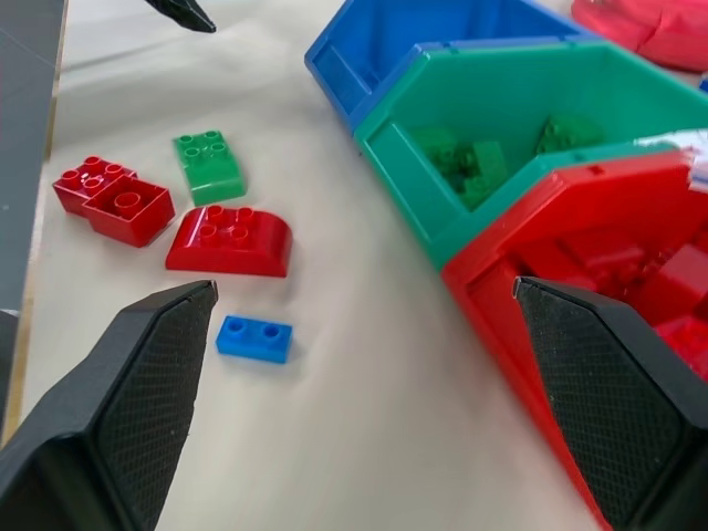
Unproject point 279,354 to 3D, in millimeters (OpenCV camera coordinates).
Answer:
(-30, 39, 188)

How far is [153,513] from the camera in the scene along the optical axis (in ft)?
0.22

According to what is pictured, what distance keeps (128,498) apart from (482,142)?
0.938 ft

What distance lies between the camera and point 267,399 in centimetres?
17.9

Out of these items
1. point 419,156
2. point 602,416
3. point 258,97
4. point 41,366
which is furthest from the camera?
point 258,97

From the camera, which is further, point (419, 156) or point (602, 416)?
point (419, 156)

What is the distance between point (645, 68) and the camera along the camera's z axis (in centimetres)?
25.1

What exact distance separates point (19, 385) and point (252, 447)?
0.325ft

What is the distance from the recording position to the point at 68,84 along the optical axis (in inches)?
13.95

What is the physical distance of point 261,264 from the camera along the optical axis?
223mm

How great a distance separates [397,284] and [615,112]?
7.18 inches

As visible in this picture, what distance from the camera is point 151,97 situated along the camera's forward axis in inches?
13.84

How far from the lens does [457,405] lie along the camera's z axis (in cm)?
18.2

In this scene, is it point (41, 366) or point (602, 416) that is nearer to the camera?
point (602, 416)

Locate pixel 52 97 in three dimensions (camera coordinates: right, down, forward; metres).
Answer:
(-0.231, -0.130, 0.338)

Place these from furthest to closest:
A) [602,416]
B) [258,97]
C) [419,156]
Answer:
[258,97], [419,156], [602,416]

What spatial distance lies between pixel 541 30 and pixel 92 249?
0.32 meters

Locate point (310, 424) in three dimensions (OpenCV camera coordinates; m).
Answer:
(-0.015, 0.063, 0.173)

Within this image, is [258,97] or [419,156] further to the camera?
[258,97]

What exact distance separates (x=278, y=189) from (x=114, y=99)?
17.7 centimetres

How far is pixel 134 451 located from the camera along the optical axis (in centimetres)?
6.3

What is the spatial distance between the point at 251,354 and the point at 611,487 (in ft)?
0.49

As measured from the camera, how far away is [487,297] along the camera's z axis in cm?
18.3
